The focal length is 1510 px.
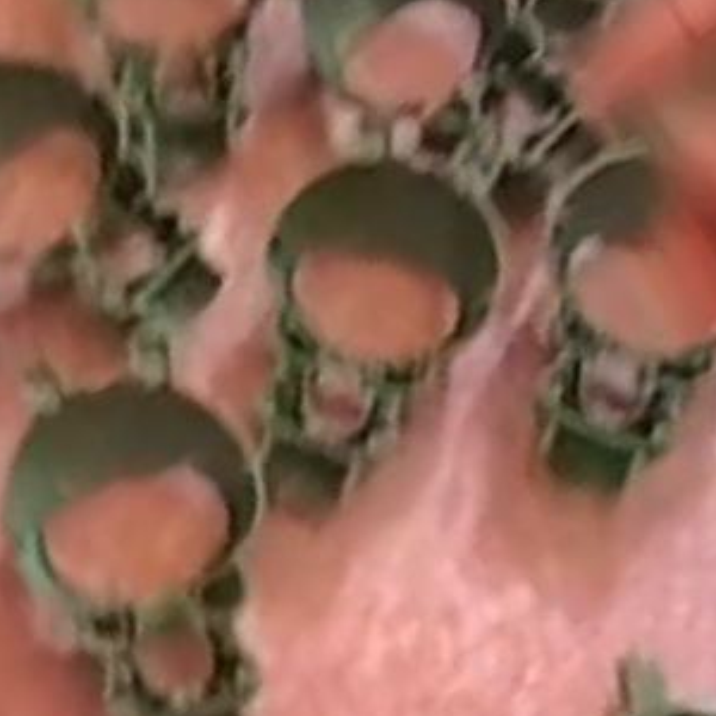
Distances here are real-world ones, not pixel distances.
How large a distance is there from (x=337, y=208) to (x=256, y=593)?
10.5 cm

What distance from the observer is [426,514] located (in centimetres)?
38.2

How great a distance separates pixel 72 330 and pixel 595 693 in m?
0.165

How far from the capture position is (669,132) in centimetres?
30.7

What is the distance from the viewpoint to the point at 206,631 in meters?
0.350

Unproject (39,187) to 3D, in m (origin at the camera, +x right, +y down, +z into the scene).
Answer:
(-0.089, -0.048, 0.419)

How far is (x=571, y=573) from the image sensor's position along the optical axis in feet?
1.240

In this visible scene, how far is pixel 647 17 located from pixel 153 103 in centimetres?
16.4

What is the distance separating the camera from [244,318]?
0.402 m

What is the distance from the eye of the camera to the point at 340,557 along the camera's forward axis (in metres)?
0.376

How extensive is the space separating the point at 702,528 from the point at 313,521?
9.9 centimetres

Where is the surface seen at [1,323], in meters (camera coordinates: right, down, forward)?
(-0.096, -0.009, 0.400)

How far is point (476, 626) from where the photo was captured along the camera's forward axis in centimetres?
37.1

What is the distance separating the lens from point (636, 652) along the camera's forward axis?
1.193 ft

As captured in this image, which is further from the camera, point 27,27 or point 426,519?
point 27,27

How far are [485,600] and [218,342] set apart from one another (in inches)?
3.81

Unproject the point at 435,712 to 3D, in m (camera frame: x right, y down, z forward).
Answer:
(0.019, 0.085, 0.361)

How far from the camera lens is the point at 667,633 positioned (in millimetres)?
374

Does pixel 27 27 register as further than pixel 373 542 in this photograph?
Yes

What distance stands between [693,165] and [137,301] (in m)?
0.149
